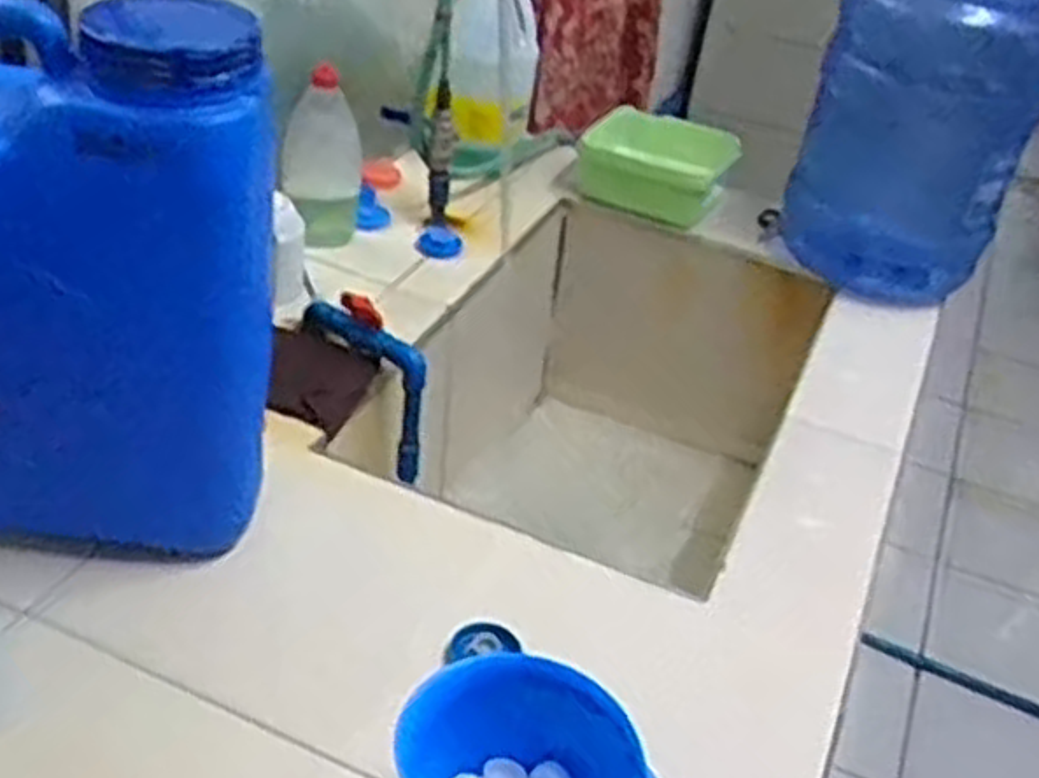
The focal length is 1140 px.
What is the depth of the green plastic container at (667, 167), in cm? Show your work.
Endpoints: (577, 144), (721, 185)
Physical span ≈ 20.8 cm
Apparent span = √((721 - 577)² + (185 - 144)²) = 150 px
Depth = focal length · physical span / apparent span = 1140 · 20.8 / 150 = 158.1 cm
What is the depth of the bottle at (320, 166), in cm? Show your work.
Endpoints: (321, 61), (320, 248)
Physical span ≈ 22.1 cm
Apparent span = √((321 - 320)² + (248 - 61)²) = 187 px
Depth = focal length · physical span / apparent span = 1140 · 22.1 / 187 = 134.7 cm
